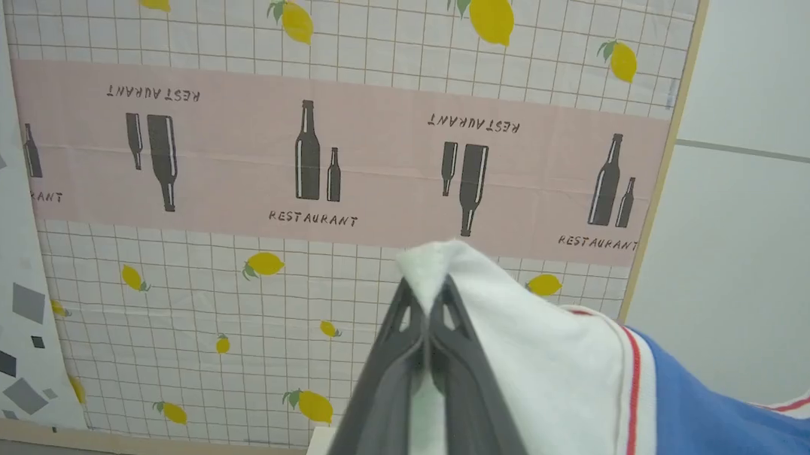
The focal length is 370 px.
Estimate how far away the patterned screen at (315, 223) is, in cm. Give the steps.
Physical span ≈ 123.1 cm
Endpoints: (38, 223), (641, 223)
Span in the image = 641 − 38 = 603 px
Distance from the camera = focal length × physical span / span in the image = 370 × 123.1 / 603 = 75.5 cm
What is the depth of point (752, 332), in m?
1.07
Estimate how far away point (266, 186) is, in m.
0.70
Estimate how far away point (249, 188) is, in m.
0.70
